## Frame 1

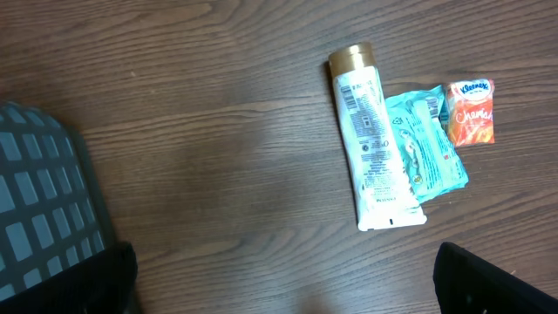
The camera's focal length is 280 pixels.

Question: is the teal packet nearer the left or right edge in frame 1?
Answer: Right.

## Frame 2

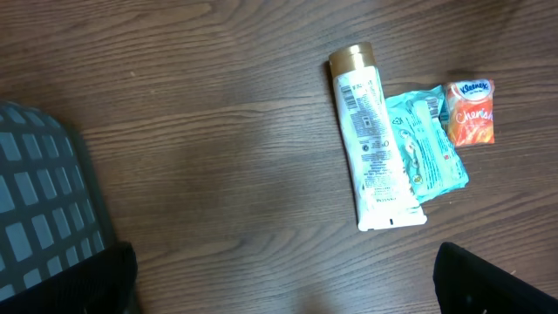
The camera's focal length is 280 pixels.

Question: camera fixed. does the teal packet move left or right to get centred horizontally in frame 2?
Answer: Left.

